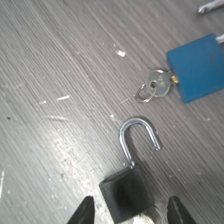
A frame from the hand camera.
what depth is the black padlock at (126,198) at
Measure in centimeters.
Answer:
11.7 cm.
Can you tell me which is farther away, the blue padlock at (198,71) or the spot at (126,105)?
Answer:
The spot at (126,105).
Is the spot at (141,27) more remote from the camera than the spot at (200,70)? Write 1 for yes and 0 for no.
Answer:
1
